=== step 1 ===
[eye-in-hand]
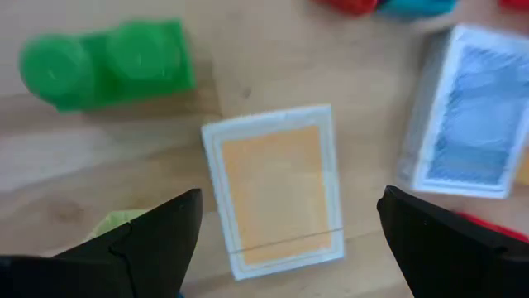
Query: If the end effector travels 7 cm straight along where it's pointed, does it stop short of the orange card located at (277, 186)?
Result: nope
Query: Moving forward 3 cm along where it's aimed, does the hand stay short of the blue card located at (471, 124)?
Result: yep
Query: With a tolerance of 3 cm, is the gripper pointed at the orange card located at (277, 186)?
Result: yep
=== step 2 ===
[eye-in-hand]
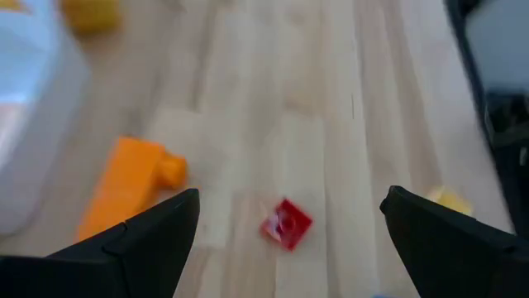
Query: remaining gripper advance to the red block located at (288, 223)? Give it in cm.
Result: 9.2 cm
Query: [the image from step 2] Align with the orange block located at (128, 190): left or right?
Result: left
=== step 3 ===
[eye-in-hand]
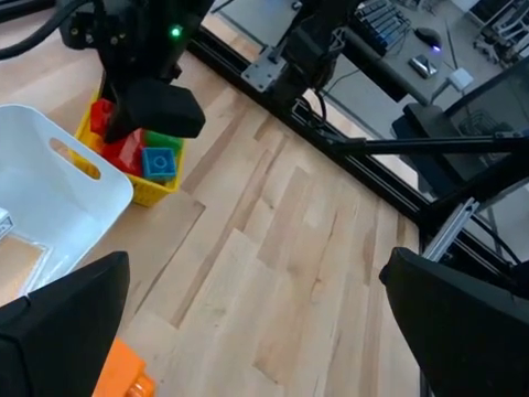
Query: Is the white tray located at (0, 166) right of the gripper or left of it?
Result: left
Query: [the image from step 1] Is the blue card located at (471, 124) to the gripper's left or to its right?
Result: right
